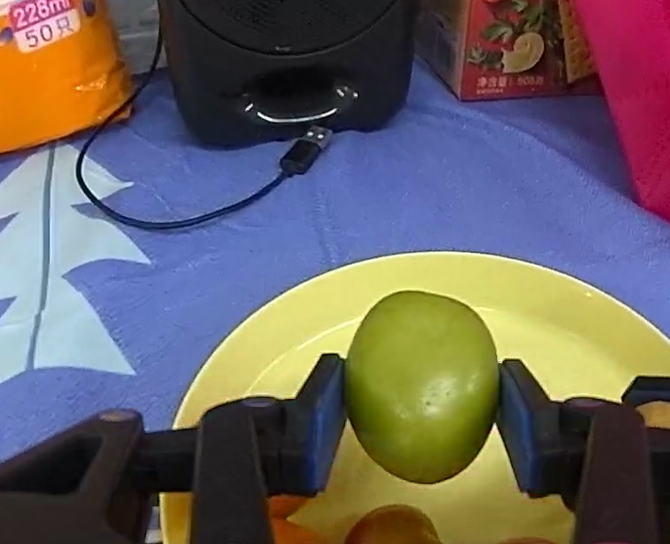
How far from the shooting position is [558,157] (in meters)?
0.31

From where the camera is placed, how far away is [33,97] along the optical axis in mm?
292

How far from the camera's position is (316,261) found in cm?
26.4

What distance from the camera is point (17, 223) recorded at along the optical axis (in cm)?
27.5

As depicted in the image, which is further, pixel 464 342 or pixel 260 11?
pixel 260 11

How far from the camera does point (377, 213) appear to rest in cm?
28.6

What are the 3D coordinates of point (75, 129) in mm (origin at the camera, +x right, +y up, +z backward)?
(-134, 69, -311)

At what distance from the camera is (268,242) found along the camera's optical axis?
10.65 inches

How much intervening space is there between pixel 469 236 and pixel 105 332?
0.15m

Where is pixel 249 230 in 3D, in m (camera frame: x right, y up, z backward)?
(-0.036, 0.017, -0.275)

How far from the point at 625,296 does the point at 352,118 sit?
0.16 meters

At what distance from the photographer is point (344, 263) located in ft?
0.87

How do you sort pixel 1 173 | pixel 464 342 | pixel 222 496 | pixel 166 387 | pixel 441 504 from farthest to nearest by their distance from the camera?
pixel 1 173
pixel 166 387
pixel 441 504
pixel 464 342
pixel 222 496

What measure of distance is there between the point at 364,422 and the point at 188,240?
0.494 ft

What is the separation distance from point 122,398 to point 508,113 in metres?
0.25

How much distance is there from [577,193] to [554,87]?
9.2 centimetres

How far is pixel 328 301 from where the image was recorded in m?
0.24

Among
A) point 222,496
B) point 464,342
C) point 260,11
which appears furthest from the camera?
point 260,11

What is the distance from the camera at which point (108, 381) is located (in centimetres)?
21.6

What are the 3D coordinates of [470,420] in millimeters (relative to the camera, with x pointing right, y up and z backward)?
(28, -32, -134)

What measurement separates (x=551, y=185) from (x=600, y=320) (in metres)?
0.09

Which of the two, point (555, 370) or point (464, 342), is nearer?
point (464, 342)

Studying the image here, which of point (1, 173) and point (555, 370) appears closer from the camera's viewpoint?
point (555, 370)
